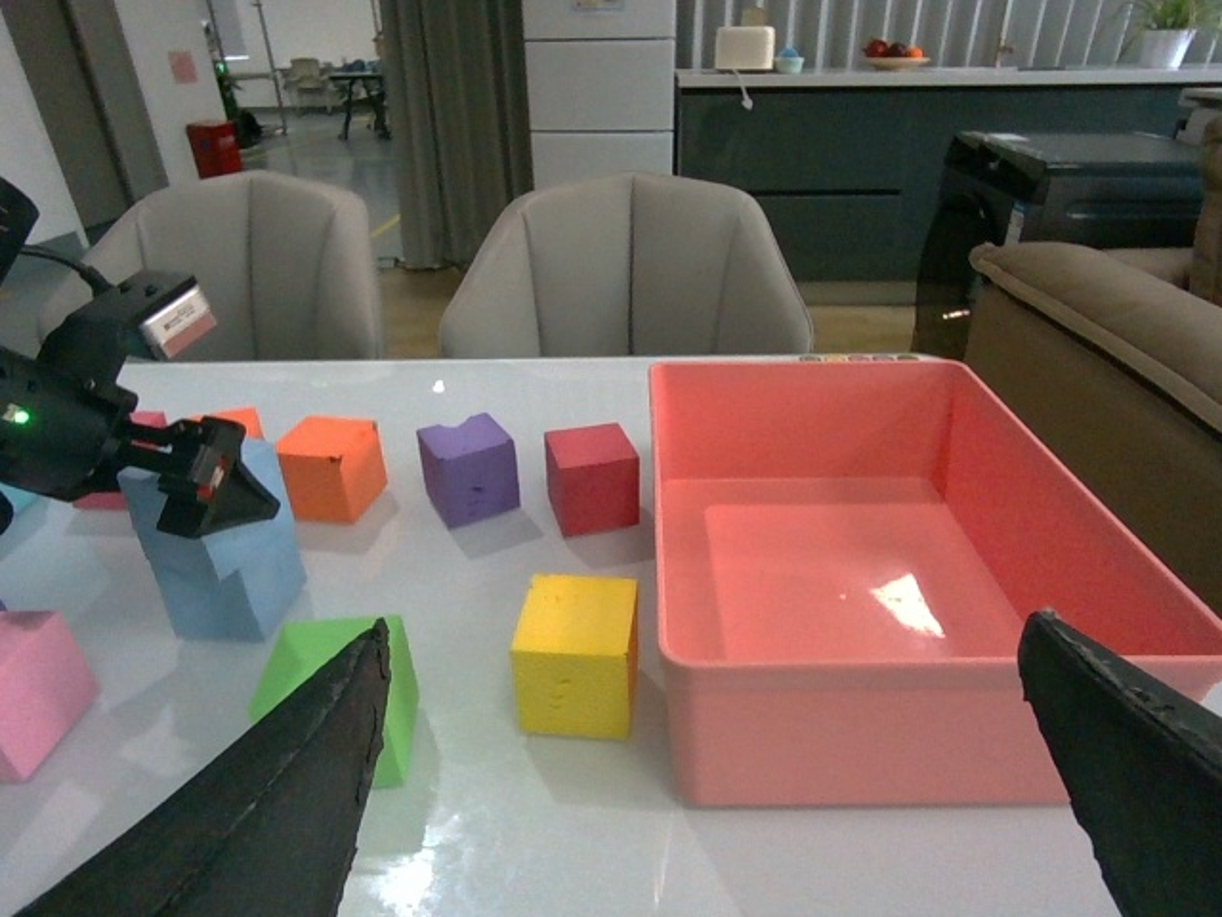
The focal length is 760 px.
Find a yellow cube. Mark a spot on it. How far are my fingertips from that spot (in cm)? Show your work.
Where the fingertips would meet: pixel (671, 638), depth ~ 10.0 cm
Yellow cube: pixel (575, 640), depth ~ 38.6 cm
Ahead = object depth - fingertip depth = 38.6 - 10.0 = 28.6 cm
Right of the fingertips ~ -2.6 cm
Down from the fingertips ~ 6.5 cm
Straight-line distance = sqrt(ahead**2 + right**2 + down**2) = sqrt(28.6**2 + (-2.6)**2 + 6.5**2) = 29.4 cm
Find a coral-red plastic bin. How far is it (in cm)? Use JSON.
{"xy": [867, 526], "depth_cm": 57.5}
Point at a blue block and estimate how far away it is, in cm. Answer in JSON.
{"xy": [231, 583], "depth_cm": 44.5}
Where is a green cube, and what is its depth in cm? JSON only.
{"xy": [308, 644], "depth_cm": 38.1}
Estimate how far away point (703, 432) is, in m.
0.619
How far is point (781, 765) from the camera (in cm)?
34.8
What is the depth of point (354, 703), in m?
0.087
